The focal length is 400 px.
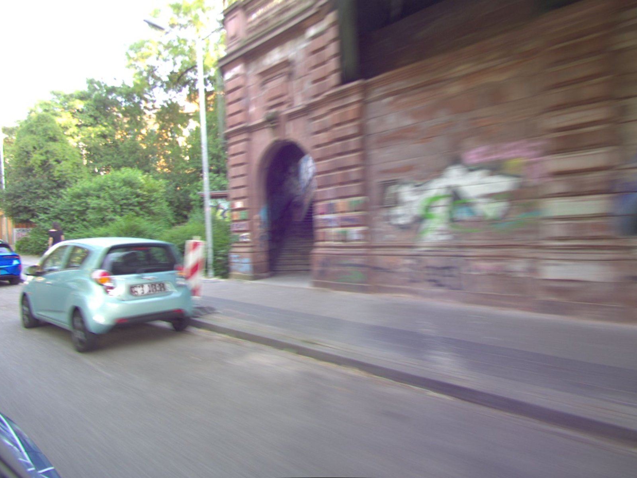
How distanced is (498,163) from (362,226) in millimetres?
2894

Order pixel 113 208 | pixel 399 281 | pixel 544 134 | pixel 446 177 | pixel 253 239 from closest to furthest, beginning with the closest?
pixel 544 134 < pixel 446 177 < pixel 399 281 < pixel 253 239 < pixel 113 208

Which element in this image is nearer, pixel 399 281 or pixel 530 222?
pixel 530 222

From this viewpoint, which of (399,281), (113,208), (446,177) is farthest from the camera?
(113,208)

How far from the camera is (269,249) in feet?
38.9

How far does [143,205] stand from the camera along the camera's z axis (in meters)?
21.2

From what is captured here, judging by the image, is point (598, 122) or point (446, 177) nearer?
point (598, 122)

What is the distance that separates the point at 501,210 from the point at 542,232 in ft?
2.35

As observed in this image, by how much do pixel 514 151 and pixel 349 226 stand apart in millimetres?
3477

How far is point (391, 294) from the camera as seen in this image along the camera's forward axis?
791 centimetres

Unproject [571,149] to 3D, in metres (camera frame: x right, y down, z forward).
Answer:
(3.62, -1.25, 5.57)

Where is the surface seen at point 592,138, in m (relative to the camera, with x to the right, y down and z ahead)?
(3.80, -1.35, 5.40)

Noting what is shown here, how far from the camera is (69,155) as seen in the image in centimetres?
2327

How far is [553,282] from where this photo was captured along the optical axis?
5812 mm

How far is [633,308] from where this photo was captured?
17.0 feet

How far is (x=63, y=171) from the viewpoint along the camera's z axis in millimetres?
22507

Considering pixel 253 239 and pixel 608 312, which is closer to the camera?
pixel 608 312

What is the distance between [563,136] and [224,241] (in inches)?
403

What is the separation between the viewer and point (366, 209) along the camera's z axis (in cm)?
822

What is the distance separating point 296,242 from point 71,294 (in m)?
9.66

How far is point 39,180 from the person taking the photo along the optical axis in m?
21.8

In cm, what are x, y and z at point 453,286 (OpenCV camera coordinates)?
(241, 83, 702)

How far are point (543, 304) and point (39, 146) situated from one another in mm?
26436
